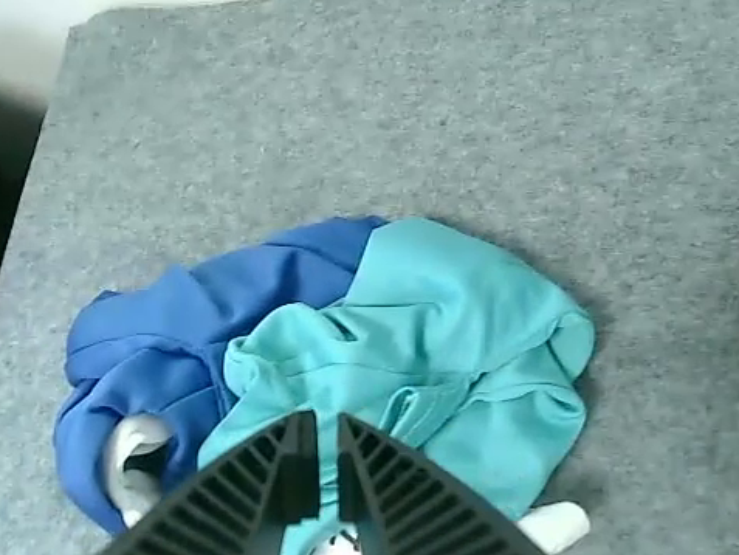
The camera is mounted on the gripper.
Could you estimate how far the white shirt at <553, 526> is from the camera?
The depth is 28.3 centimetres.
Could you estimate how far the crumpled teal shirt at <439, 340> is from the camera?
The depth is 31.6 centimetres.
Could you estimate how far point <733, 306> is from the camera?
The depth is 33.2 centimetres.
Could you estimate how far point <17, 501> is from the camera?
The depth is 42.5 centimetres.
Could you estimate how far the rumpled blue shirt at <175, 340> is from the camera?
The depth is 32.5 centimetres.
